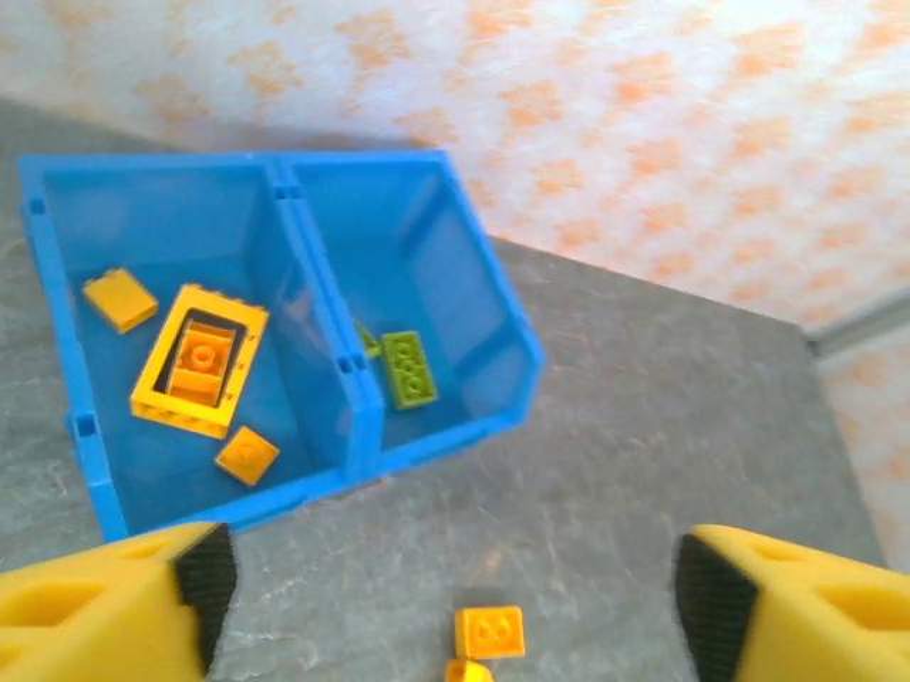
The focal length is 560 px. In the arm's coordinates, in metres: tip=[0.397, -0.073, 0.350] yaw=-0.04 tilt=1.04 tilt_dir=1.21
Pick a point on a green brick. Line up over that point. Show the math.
Green brick: at (408, 375)
Spot straight below the gripper: (213, 622)
Offset right in the image ~ 0.119 m
Offset up in the image ~ 0.191 m
Image right, in the arm's axes = (cos(yaw), sin(yaw)) = (cos(-0.04), sin(-0.04)) = (0.999, -0.040)
Image up, in the arm's axes = (-sin(yaw), cos(yaw)) = (0.040, 0.999)
Move = offset right * image right + offset up * image up = 0.119 * (0.999, -0.040) + 0.191 * (0.040, 0.999) = (0.127, 0.186) m
Target = tip + move = (0.397, -0.073) + (0.127, 0.186) = (0.524, 0.113) m
Length of the move = sqrt(0.127**2 + 0.186**2) = 0.225 m
Lined up before moving (within 0.02 m)? 0.225 >= 0.02, so no
